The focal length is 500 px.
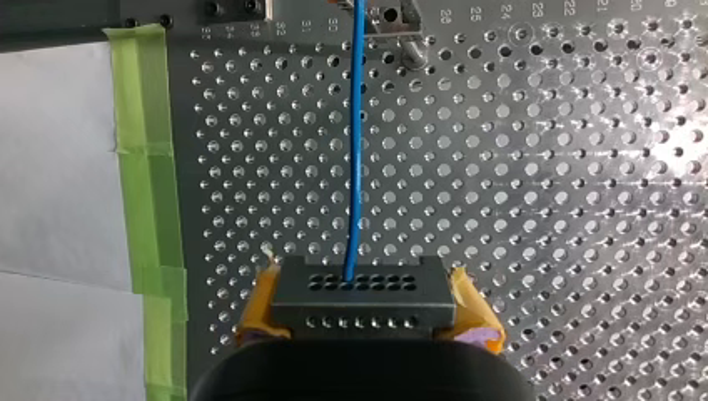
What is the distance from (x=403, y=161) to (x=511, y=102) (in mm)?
85

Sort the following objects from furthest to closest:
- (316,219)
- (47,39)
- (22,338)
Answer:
(22,338) > (47,39) > (316,219)

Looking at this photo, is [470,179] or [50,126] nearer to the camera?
[470,179]

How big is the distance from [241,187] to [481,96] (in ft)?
0.64

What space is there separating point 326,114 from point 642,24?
21.7cm

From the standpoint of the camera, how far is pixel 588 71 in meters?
0.33

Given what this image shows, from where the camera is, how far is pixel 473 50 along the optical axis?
0.35 meters

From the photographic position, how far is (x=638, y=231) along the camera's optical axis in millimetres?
343

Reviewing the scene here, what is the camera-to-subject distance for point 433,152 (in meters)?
0.37

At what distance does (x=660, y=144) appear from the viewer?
0.33m

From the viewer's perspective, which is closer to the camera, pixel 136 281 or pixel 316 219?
pixel 316 219

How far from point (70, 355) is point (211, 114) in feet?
0.87

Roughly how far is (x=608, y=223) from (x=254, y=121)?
0.27 meters

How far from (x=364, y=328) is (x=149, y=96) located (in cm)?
35.3

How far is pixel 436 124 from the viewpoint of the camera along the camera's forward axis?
14.15 inches

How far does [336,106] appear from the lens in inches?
14.68

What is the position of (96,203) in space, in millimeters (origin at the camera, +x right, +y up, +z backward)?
(-221, 10, -429)

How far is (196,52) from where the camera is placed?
0.39 meters

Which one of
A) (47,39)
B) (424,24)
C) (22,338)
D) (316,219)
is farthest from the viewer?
(22,338)

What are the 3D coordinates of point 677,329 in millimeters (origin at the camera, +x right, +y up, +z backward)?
(221, -79, -348)

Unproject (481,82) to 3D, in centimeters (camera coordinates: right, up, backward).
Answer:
(8.7, 9.1, -34.9)

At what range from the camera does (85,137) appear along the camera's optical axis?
42.2 centimetres

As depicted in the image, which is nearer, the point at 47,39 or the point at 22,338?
the point at 47,39
